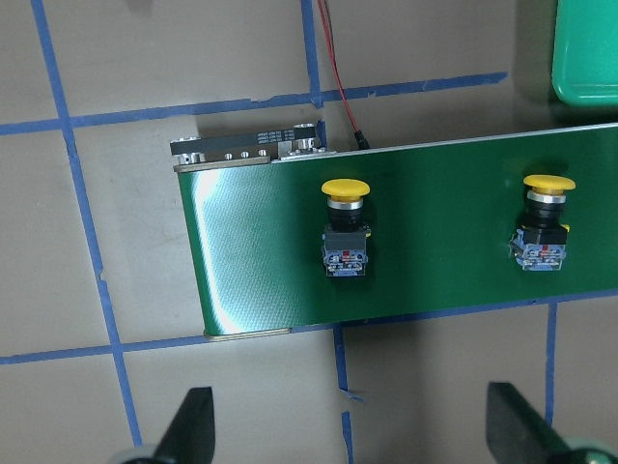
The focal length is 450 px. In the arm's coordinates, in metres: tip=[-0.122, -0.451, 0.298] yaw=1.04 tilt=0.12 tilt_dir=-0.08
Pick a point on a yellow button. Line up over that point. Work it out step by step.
Yellow button: pixel (346, 190)
Where the gripper would land: (313, 242)
Offset right in the picture ≈ 0.025 m
Offset up in the picture ≈ 0.046 m
Picture right, in the arm's axes = (cos(yaw), sin(yaw)) = (cos(1.04), sin(1.04)) = (0.506, 0.862)
Picture up, in the arm's axes = (-sin(yaw), cos(yaw)) = (-0.862, 0.506)
Move = offset right · picture right + offset up · picture up = 0.025 · (0.506, 0.862) + 0.046 · (-0.862, 0.506) = (-0.027, 0.045) m
New position = tip + move = (-0.122, -0.451) + (-0.027, 0.045) = (-0.149, -0.406) m
Distance to move = √((-0.027)² + 0.045²) = 0.052 m
Lined up already (within 0.02 m)? 0.052 ≥ 0.02, so no
